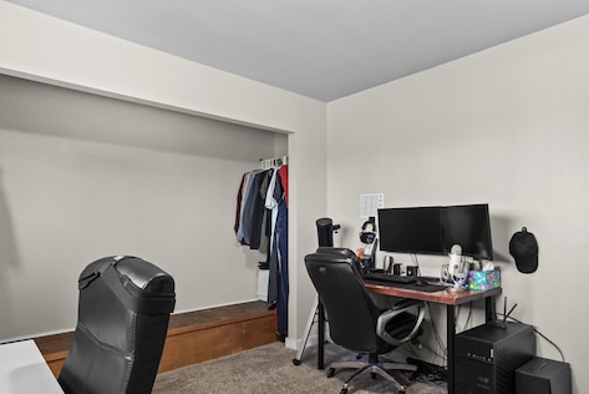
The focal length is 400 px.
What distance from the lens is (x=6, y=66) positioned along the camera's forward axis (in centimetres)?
253

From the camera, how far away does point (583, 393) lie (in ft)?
7.45

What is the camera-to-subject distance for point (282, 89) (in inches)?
153

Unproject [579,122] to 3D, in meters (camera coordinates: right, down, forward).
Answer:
(1.80, -0.47, 2.39)

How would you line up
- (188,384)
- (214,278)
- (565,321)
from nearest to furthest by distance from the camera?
(565,321) → (188,384) → (214,278)

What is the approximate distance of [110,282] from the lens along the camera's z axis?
1.12m

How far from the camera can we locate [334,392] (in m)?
2.83

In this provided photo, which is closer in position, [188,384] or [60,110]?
[188,384]

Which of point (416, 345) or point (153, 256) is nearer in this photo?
point (416, 345)

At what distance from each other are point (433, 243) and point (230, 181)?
249 centimetres

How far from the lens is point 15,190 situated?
3.47 metres

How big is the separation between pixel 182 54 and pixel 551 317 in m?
3.20

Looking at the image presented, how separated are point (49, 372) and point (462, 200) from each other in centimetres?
275

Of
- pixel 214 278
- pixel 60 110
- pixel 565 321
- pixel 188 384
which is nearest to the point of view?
pixel 565 321

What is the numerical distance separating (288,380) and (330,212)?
173 cm

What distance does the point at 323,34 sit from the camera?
2.78 meters

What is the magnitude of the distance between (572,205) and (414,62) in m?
1.60

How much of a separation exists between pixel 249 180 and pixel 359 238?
138 centimetres

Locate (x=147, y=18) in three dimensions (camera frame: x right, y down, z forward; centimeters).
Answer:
(-89, -110, 265)

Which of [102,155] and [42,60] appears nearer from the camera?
[42,60]

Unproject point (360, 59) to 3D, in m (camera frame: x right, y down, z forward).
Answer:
(0.53, -1.08, 3.18)

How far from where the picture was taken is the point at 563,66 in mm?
2492

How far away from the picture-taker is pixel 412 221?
322 cm
